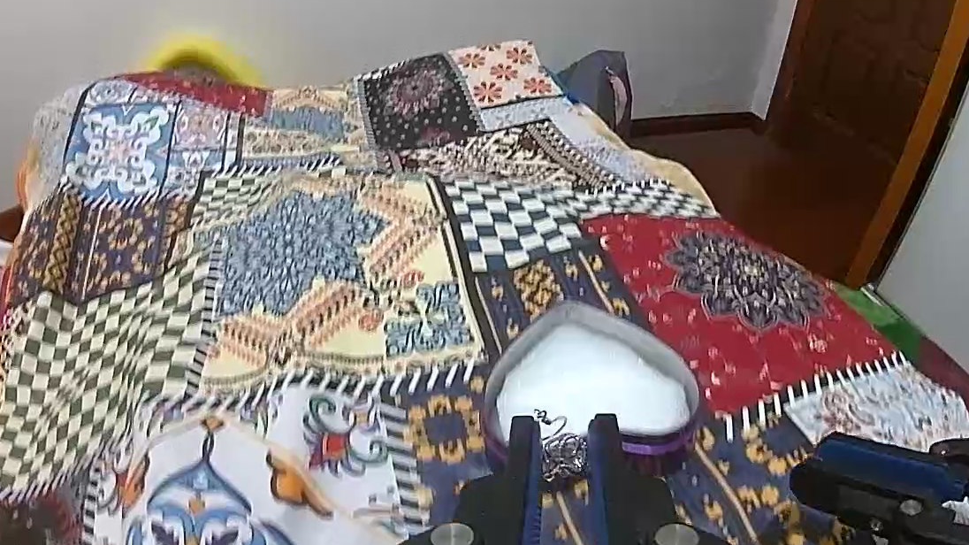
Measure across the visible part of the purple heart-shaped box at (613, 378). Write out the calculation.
Actual size ≈ 9.6 cm
Endpoints: (490, 376), (695, 380)
Size in the image = √((695 - 490)² + (380 - 376)²) = 205 px
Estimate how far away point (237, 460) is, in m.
0.211
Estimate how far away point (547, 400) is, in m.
0.255
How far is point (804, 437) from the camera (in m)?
0.251
